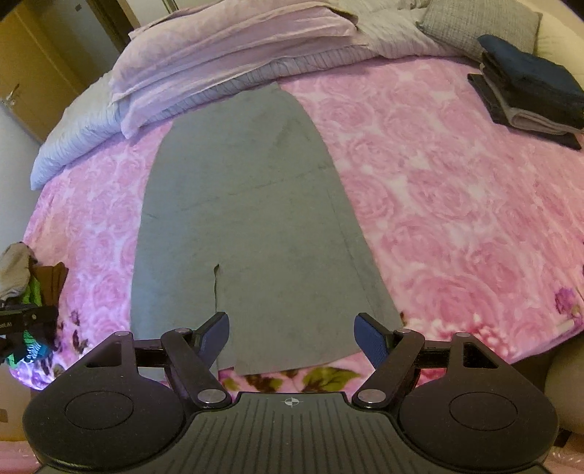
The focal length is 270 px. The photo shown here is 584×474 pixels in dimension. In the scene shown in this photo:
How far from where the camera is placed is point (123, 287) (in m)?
0.494

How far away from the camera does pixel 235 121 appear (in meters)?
0.620

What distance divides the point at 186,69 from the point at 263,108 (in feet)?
0.894

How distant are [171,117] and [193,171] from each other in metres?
0.302

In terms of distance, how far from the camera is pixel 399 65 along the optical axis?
1.929 ft

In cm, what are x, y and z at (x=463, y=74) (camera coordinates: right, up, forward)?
(55.8, 54.4, 53.2)

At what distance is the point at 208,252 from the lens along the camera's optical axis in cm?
47.4

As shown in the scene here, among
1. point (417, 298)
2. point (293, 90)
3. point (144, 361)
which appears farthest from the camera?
point (293, 90)

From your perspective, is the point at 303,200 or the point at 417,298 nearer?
the point at 417,298

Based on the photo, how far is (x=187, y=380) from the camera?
0.199 ft

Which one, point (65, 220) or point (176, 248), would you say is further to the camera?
point (65, 220)

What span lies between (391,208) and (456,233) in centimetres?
12.7

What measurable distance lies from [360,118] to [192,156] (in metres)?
0.414

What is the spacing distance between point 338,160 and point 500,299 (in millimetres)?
400

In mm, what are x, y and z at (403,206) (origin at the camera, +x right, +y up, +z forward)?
(212, 79, 427)

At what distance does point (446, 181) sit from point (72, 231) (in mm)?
991

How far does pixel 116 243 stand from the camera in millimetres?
554

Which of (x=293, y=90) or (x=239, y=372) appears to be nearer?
(x=239, y=372)

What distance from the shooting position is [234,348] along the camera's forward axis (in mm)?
392

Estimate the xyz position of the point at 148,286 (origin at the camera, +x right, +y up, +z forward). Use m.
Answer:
(-0.271, -0.071, 0.478)

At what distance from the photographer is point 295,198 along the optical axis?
47.9cm

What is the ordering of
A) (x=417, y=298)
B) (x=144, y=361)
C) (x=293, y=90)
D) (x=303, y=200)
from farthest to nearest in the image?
(x=293, y=90) > (x=303, y=200) > (x=417, y=298) > (x=144, y=361)

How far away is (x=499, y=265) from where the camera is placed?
13.28 inches
